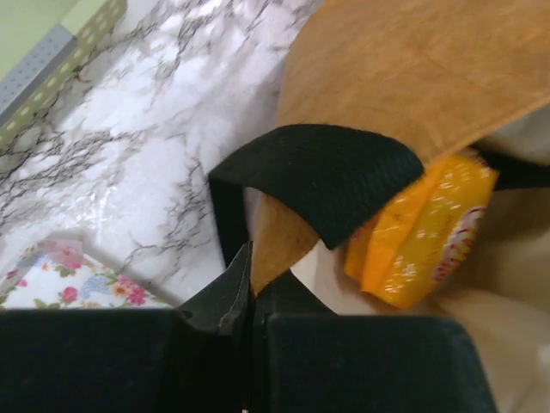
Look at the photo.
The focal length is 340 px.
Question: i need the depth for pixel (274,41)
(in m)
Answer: 0.319 m

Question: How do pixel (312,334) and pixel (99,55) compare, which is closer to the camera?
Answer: pixel (312,334)

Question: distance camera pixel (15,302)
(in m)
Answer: 0.283 m

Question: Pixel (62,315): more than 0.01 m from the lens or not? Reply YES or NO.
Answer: YES

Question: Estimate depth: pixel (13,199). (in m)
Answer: 0.275 m

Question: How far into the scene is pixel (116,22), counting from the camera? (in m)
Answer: 0.279 m

